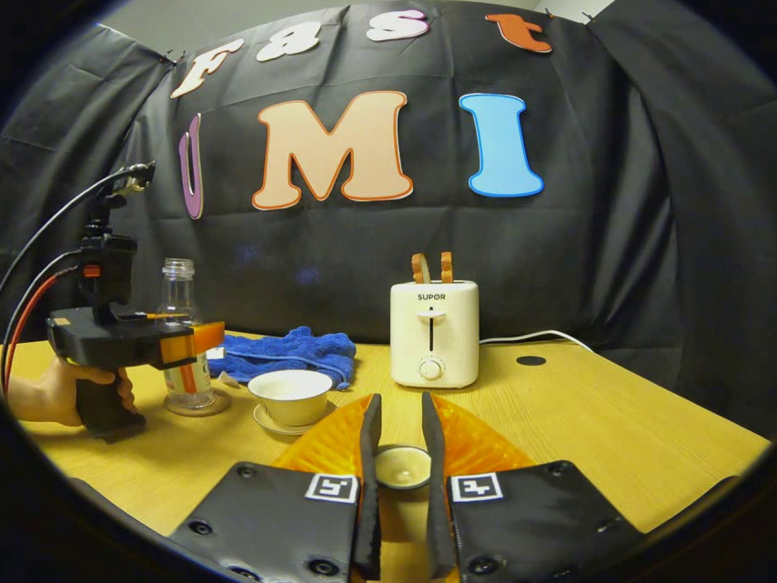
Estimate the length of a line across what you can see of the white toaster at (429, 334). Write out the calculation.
True size ≈ 12.5 cm
Edge pixels: (389, 334), (478, 334)
Size in pixels = 478 - 389 = 89 px
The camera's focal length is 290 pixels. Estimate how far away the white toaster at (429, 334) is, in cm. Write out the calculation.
Distance from the camera = focal length * true size / size in pixels = 290 * 12.5 / 89 = 40.7 cm
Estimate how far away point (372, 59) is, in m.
0.59
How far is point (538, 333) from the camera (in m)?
0.59
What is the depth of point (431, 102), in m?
0.58
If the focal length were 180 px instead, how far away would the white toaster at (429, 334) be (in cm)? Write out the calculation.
Distance from the camera = focal length * true size / size in pixels = 180 * 12.5 / 89 = 25.3 cm
